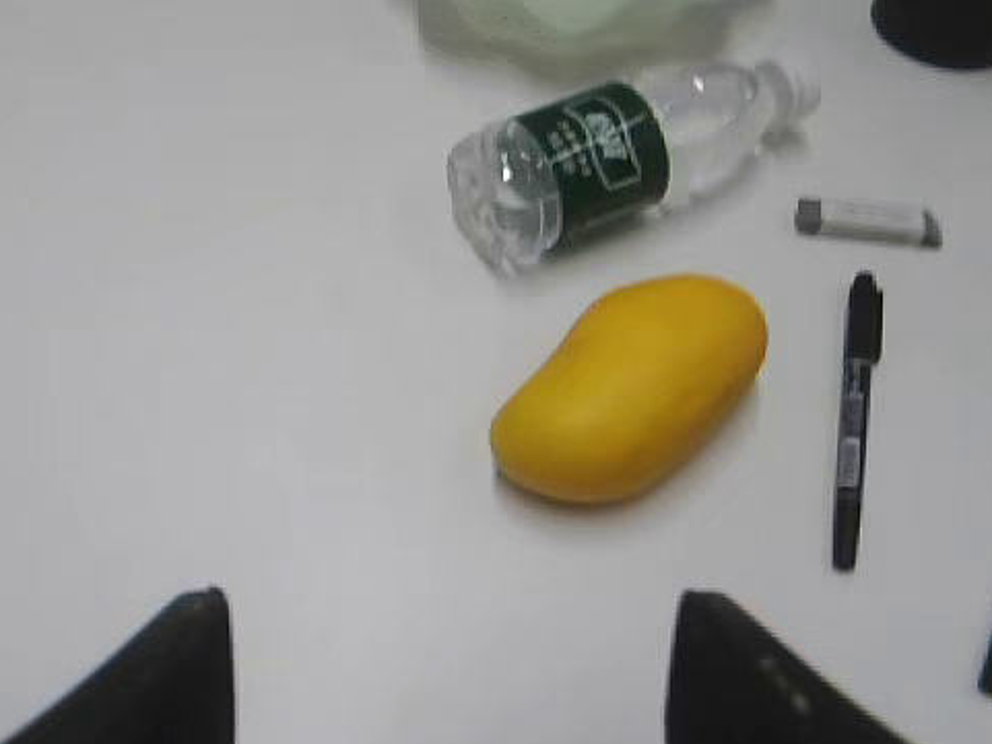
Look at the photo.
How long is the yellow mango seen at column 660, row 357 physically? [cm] 10.7
